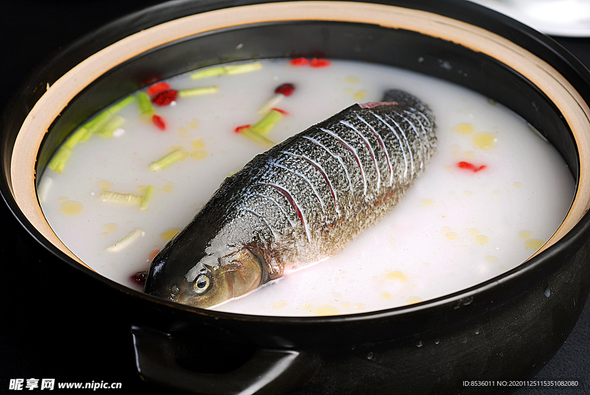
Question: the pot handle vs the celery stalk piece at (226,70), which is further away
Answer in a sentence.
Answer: My answer is the celery stalk piece.

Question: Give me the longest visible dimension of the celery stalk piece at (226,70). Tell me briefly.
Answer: 0.042 m, roughly.

